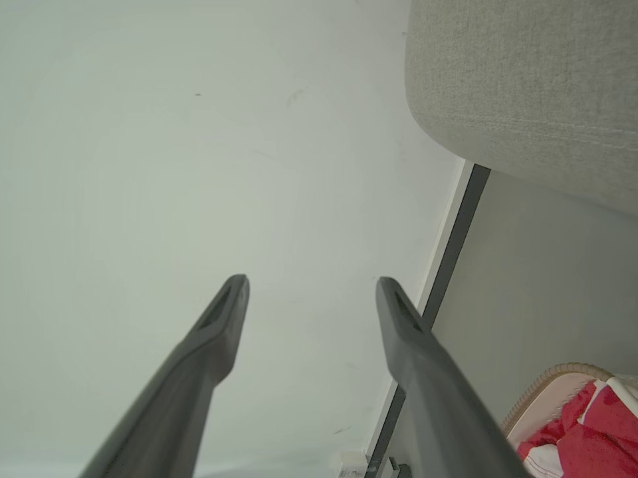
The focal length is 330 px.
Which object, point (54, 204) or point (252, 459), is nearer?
point (54, 204)

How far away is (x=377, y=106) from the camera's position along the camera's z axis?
2.054 ft

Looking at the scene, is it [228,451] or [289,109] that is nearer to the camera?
[289,109]

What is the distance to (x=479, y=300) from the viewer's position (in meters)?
0.702

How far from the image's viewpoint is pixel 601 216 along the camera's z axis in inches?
18.40

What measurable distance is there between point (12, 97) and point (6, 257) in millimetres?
318

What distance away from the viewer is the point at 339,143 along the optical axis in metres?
0.642

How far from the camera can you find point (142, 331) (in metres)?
0.742

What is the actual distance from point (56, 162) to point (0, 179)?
11.1cm

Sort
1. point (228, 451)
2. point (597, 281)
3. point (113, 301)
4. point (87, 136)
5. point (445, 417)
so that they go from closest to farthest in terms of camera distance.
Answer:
point (445, 417)
point (597, 281)
point (87, 136)
point (113, 301)
point (228, 451)

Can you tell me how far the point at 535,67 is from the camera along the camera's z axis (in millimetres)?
191

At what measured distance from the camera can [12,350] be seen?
704 millimetres

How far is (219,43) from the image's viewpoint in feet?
1.806

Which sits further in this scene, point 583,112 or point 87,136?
point 87,136

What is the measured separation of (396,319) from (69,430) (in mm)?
1144

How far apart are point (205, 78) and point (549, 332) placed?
723 mm

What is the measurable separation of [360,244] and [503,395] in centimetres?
41.6

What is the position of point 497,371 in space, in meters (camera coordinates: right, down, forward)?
(0.356, 0.264, 0.625)

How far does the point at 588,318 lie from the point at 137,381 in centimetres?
96.0

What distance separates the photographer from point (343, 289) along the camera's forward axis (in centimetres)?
77.3

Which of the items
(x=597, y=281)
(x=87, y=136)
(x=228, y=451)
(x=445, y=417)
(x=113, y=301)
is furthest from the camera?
(x=228, y=451)

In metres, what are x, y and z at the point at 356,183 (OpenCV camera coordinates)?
(0.075, -0.114, 0.678)

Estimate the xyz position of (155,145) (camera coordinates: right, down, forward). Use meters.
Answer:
(-0.299, -0.171, 0.596)
